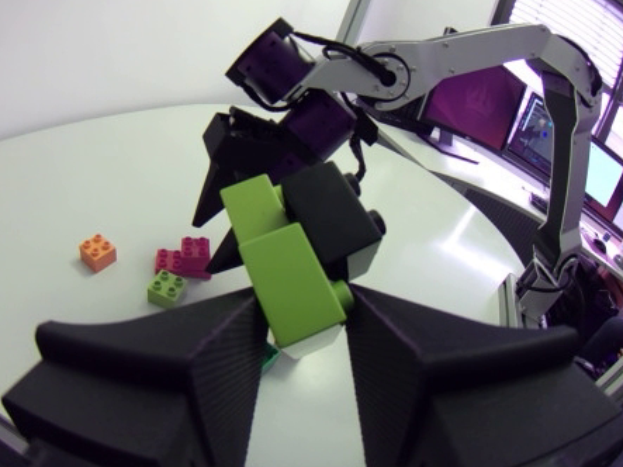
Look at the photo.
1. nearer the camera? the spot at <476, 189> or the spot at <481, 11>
the spot at <476, 189>
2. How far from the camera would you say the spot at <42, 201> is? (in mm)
316 mm
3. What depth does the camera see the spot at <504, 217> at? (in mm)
1705 mm
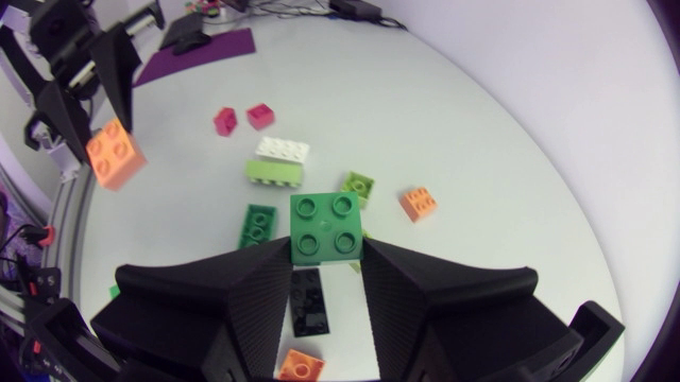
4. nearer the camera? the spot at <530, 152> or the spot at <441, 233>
the spot at <441, 233>
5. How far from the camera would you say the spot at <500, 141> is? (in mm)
383 mm
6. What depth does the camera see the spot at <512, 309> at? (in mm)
35 mm
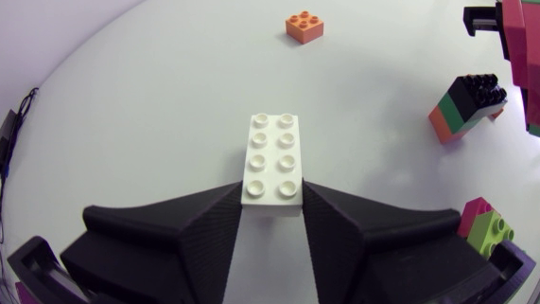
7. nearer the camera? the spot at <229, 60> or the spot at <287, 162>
the spot at <287, 162>
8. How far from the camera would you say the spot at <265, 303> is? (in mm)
121 mm
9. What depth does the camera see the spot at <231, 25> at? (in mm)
245 mm
